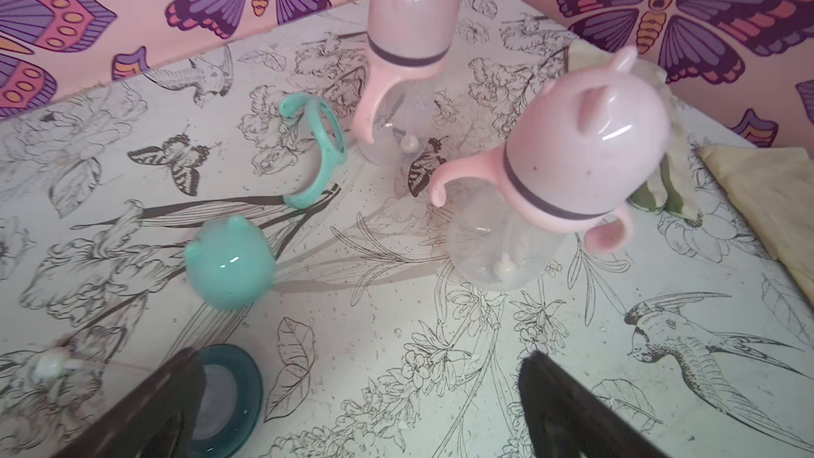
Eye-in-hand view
How far should the hand move laterally to line up with the teal eared cap at column 230, row 263? Answer in a sentence.

The side offset from the fingertips to the teal eared cap at column 230, row 263 works out to 9.9 centimeters left.

Please state the horizontal and vertical adjustment that aligns the gripper's axis with the teal nipple collar at column 226, row 403. Answer in a sentence.

The planar move that aligns the end effector with the teal nipple collar at column 226, row 403 is 8.9 centimeters left and 12.7 centimeters down.

How far past the fingertips, in the pointing direction, is the teal eared cap at column 230, row 263? Answer in a sentence.

To be level with the teal eared cap at column 230, row 263, the gripper must still advance 13.0 centimeters.

What is the forward (approach-axis) distance from the jaw tips to the teal nipple collar at column 226, row 403? Answer in a sentence.

For the fingertips to be even with the teal nipple collar at column 226, row 403, the arm must advance 6.7 centimeters.

